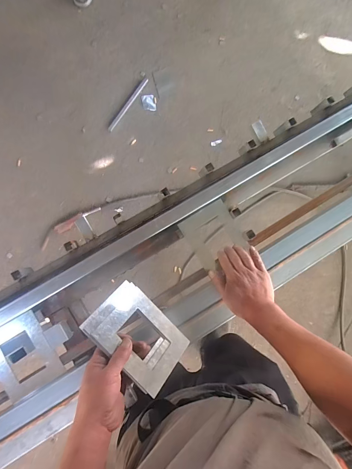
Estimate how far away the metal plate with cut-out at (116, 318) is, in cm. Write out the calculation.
Opposite edges: (103, 302), (172, 371)
Physical size ≈ 17.4 cm
Size in pixels = √((172 − 103)² + (371 − 302)²) = 98 px
Focal length ≈ 270 px
Distance = focal length × physical size ÷ size in pixels = 270 × 17.4 ÷ 98 = 47.9 cm
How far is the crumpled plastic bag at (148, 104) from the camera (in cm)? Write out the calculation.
Opposite edges: (150, 94), (150, 111)
Physical size ≈ 9.4 cm
Size in pixels = 111 − 94 = 17 px
Distance = focal length × physical size ÷ size in pixels = 270 × 9.4 ÷ 17 = 149.3 cm
